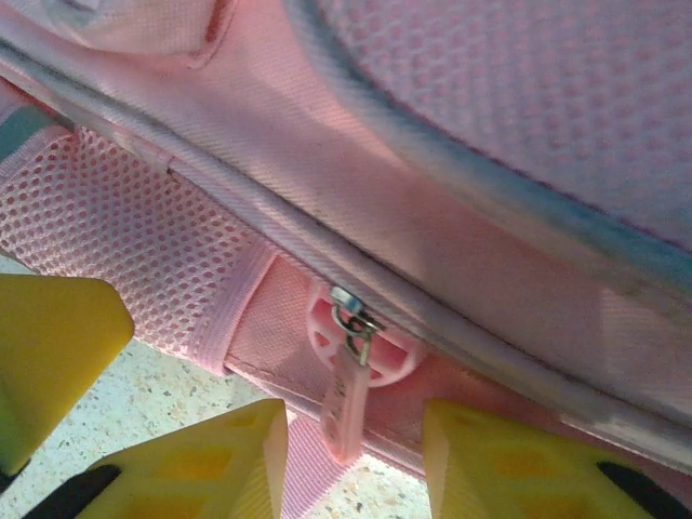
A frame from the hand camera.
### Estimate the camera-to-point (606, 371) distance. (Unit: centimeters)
6.6 cm.

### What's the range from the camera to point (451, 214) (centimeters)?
6.8 cm.

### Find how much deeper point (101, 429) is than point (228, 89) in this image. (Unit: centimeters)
10.6 cm.

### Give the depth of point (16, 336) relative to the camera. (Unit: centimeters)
7.1 cm.

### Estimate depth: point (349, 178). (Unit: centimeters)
7.4 cm.

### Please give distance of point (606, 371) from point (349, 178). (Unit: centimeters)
5.2 cm.

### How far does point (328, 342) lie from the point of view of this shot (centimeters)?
9.3 cm.

